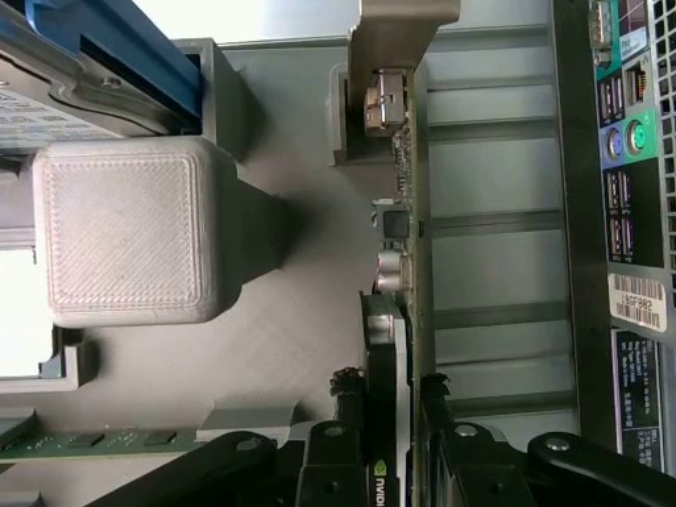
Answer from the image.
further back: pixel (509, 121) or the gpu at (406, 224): Pixel (509, 121).
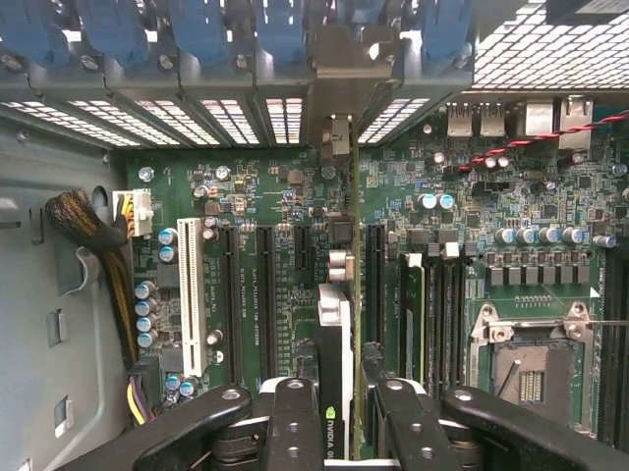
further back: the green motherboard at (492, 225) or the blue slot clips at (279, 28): The green motherboard.
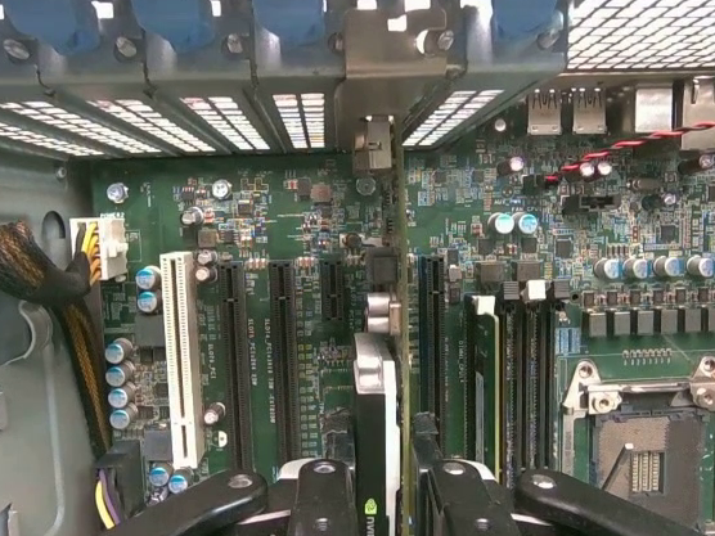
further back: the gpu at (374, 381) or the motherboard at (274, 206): The motherboard.
